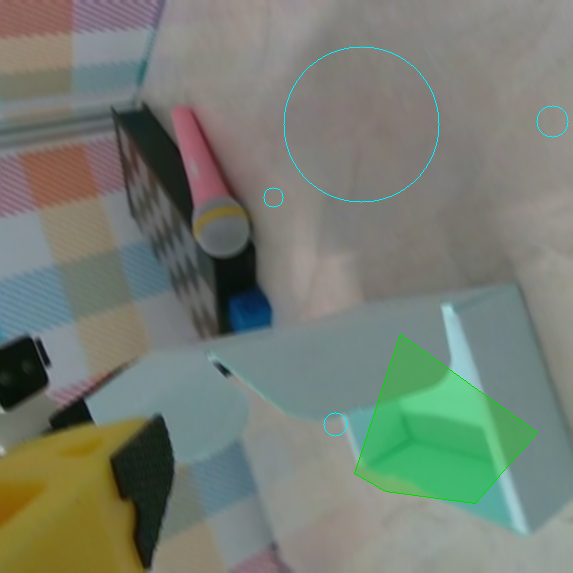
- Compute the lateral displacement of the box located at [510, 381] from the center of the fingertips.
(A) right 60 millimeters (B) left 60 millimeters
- (A) right 60 millimeters
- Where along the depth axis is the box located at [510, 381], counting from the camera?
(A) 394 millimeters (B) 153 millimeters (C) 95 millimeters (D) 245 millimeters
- (D) 245 millimeters
